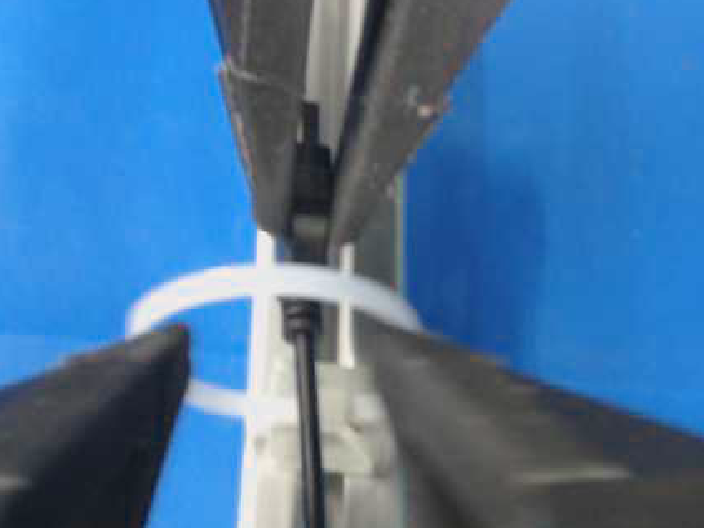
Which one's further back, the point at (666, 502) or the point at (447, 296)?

point at (447, 296)

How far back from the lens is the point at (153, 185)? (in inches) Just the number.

10.1

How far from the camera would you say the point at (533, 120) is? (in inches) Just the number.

10.6

